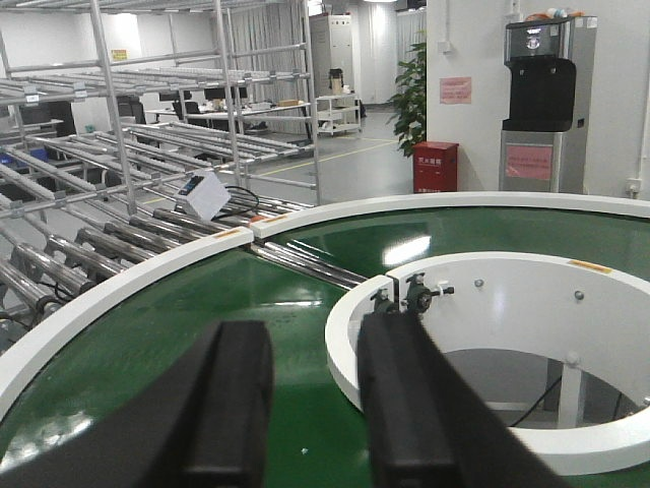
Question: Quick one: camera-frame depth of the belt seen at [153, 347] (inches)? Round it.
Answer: Maybe 36in.

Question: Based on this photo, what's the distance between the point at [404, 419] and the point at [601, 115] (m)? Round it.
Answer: roughly 3.69m

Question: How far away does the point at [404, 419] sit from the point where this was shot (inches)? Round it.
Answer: Maybe 3in.

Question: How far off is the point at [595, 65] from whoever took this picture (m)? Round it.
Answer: 3.19m, roughly.

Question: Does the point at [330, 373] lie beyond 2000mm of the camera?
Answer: No

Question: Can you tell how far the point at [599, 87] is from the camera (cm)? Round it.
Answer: 319cm, roughly.

